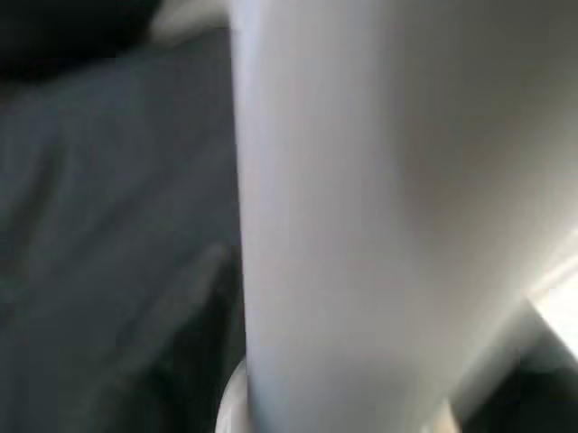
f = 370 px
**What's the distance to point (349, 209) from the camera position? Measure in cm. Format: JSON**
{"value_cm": 6.5}

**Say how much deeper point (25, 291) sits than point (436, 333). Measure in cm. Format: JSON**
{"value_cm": 11.7}

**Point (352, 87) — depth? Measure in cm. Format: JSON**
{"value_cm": 6.7}

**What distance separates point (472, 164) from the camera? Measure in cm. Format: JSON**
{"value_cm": 6.1}

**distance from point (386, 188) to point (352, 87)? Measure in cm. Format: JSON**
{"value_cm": 2.0}

